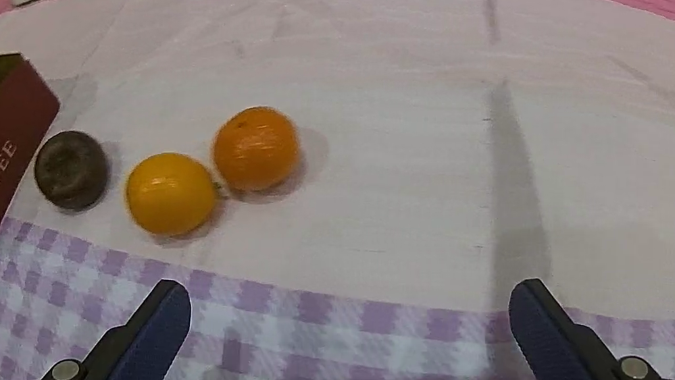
To push the small orange at x=256, y=145 away from the dark brown fruit at x=70, y=163, should I put my hand on the right or left side of the small orange at x=256, y=145, as seen from the camera?
Left

Along the image's horizontal, which way should someone push the dark brown fruit at x=70, y=163 to move it toward the small orange at x=256, y=145, left or right?
Right

